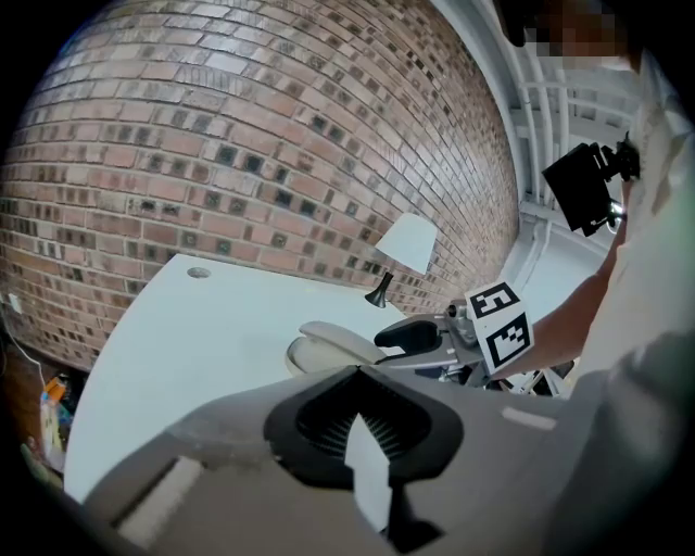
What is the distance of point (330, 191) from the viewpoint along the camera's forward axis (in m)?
0.477

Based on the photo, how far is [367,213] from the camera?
573 millimetres

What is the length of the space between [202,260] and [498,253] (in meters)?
2.659

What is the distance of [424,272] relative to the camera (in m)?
0.557

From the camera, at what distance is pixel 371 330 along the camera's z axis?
0.454 m

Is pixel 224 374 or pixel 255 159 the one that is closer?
pixel 224 374

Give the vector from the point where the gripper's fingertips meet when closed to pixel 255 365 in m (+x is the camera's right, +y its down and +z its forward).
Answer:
(-0.148, 0.073, 0.098)

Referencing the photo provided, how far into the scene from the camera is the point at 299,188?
0.429m

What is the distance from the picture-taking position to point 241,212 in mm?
384

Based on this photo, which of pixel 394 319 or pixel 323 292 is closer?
pixel 323 292

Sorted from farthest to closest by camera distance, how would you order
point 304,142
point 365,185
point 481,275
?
point 481,275
point 365,185
point 304,142

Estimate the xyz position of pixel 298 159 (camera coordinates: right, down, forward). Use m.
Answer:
(-0.146, -0.340, 0.387)

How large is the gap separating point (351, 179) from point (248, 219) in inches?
13.45

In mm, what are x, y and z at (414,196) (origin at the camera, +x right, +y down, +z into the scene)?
(275, -364, 635)

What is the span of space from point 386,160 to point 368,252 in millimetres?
357

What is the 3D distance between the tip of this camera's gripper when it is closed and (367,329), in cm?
35.4

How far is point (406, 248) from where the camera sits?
1.698 feet

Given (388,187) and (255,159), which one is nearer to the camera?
(255,159)

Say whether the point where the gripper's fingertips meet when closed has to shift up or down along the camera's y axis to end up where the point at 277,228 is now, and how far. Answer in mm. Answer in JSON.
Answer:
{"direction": "up", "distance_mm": 208}

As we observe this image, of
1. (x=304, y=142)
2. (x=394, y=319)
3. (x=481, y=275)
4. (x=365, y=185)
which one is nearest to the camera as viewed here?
(x=304, y=142)

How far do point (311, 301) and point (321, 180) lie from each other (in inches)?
14.27

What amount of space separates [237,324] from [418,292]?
0.971 m

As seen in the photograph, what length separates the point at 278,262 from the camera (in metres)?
0.501

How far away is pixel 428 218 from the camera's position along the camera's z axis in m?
0.740

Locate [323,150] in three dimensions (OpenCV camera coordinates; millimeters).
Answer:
(-80, -382, 404)

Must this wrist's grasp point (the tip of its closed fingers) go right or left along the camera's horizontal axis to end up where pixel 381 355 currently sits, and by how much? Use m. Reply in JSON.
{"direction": "right", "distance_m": 0.034}

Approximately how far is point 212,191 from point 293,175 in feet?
0.739
